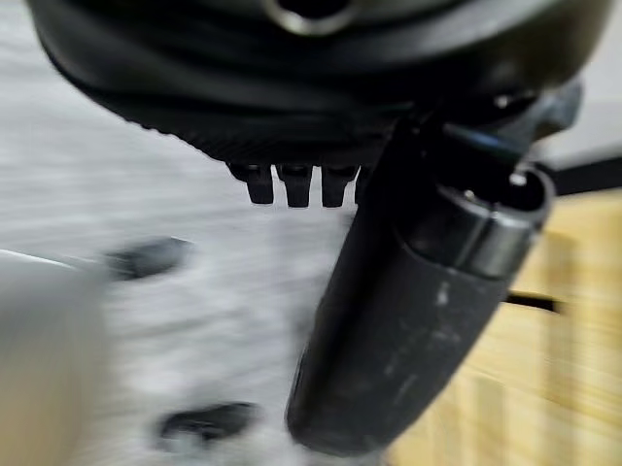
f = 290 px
Q: Tell me the distance between the surface at 589,347 and the surface at 267,172. Answer in millimetres.
A: 339 millimeters
Q: The surface at 562,235 from the surface at 358,413, distance? Answer in millimetres.
A: 320 millimeters
Q: Looking at this photo, what's the depth of the surface at 589,347? Answer in millimetres.
A: 281 millimeters
